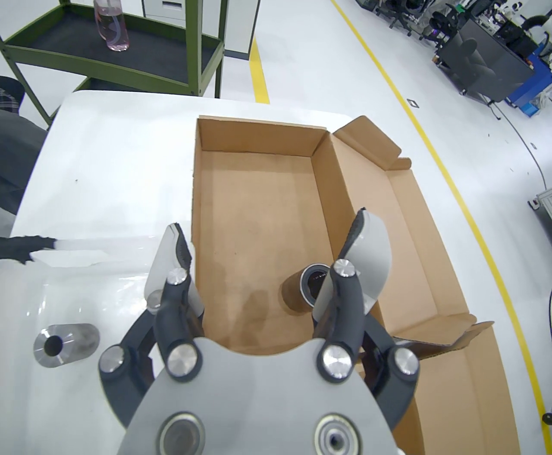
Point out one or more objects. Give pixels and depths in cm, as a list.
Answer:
- dark bushing [298, 293]: 22.4 cm
- metal sleeve [66, 344]: 17.7 cm

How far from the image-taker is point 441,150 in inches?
66.47

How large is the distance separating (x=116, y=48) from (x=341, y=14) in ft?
10.460

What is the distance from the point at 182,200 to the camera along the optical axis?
316mm

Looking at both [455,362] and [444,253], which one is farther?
[444,253]

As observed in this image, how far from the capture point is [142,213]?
295mm

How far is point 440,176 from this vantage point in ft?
4.989

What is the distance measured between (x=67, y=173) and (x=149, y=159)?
11.7 cm

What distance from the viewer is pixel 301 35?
1.973 meters

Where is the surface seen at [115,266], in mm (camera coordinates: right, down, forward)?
(-178, 55, 237)

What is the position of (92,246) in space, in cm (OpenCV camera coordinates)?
(-15.6, 2.4, 17.8)

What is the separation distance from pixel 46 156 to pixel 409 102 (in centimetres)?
258.7

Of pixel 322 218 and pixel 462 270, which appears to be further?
pixel 462 270

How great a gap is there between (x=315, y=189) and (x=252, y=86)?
138.9cm

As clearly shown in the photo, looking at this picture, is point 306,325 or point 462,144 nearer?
point 306,325

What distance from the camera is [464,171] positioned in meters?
1.655

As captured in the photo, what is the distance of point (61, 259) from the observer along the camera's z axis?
192mm

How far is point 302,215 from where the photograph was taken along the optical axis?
0.343 m
